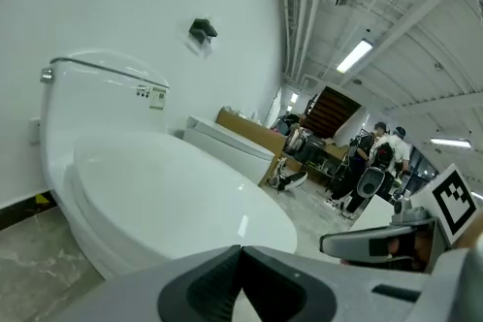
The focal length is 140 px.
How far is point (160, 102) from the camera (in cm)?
43.1
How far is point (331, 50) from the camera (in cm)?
228.0
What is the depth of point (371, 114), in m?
3.368
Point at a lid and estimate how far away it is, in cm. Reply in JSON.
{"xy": [209, 127], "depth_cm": 93.0}
